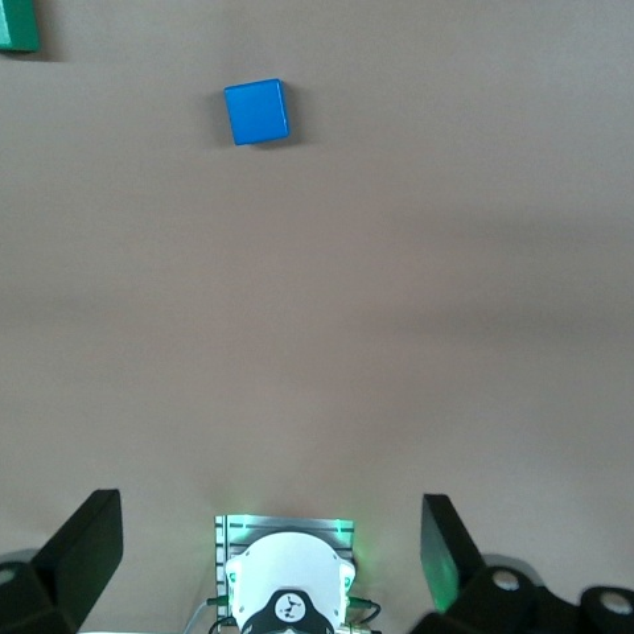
(1) What's the minimum gripper opening that fits around the blue block near <256, 105> in cm? Digits only.
Solution: 5.1
